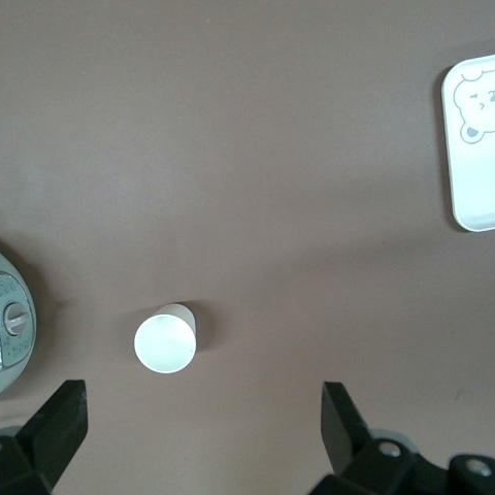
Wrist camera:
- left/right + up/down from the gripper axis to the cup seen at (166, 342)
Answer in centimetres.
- 6.3 centimetres left / 7.1 centimetres down
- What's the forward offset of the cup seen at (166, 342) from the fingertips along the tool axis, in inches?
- 11.8 inches
